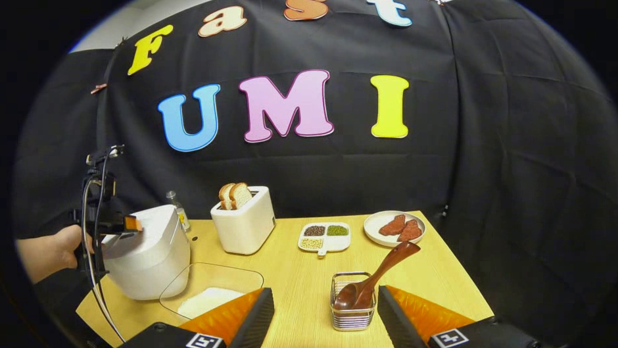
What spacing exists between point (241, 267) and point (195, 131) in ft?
2.10

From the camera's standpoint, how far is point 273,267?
0.50m

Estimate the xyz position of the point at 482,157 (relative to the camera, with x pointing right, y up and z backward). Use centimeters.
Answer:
(72.9, 10.9, -67.0)

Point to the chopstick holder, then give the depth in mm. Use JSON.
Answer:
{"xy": [352, 316], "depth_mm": 266}

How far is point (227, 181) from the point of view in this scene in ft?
2.81

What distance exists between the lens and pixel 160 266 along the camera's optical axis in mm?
333

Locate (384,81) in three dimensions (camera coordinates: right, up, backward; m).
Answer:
(0.297, 0.440, -0.752)

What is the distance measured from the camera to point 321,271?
18.50 inches

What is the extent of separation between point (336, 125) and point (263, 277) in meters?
0.65

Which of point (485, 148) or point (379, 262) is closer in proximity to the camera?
point (379, 262)

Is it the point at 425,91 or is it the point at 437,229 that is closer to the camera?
the point at 425,91

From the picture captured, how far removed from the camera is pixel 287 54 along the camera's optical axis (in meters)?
0.72

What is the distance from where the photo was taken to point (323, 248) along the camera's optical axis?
551 millimetres

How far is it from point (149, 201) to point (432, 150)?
1.38 metres

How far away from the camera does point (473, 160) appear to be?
2.359ft

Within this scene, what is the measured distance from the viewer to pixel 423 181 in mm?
848

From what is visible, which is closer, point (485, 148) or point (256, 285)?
point (256, 285)

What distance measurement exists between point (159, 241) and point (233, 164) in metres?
0.53
